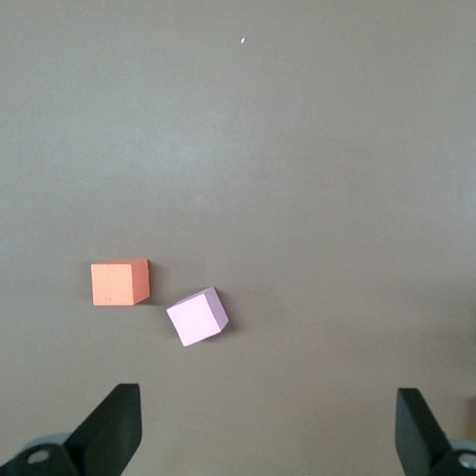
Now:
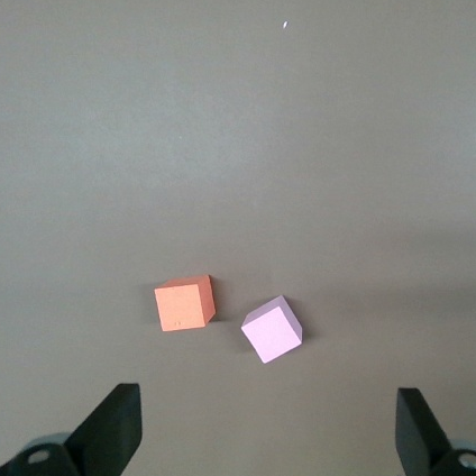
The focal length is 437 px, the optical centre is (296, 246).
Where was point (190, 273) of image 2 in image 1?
[130, 256]
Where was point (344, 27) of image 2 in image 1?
[295, 49]
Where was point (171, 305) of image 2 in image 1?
[104, 282]
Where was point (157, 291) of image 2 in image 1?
[93, 267]
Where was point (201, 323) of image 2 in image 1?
[130, 302]
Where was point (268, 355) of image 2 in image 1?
[189, 339]
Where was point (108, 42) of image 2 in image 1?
[82, 36]
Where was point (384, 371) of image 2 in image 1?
[301, 370]
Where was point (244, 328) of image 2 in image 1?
[169, 310]
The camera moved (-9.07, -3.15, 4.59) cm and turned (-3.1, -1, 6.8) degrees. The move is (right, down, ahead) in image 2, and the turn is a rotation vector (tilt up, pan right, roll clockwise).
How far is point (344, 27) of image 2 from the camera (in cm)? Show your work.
Match in image 1: (295, 49)
Lens distortion: small
With the camera's turn undone = (295, 49) rotated by (3.1, 1, -6.8) degrees = (277, 21)
Parallax in x = 277 - 344 = -67 px
Pixels from centre = 277 - 296 = -19 px
Depth = (focal length * move right - pixels from centre * move ahead) / parallax = (437 * (-9.07) - (-19) * 4.59) / (-67) = (-3963.59 - (-87.21)) / (-67) = -3876.38 / (-67) = 57.9 cm
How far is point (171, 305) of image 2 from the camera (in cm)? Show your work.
Match in image 1: (104, 282)
Lens distortion: small
With the camera's turn undone = (104, 282) rotated by (3.1, 1, -6.8) degrees = (118, 280)
Parallax in x = 118 - 171 = -53 px
Pixels from centre = 118 - 296 = -178 px
Depth = (focal length * move right - pixels from centre * move ahead) / parallax = (437 * (-9.07) - (-178) * 4.59) / (-53) = (-3963.59 - (-817.02)) / (-53) = -3146.57 / (-53) = 59.4 cm
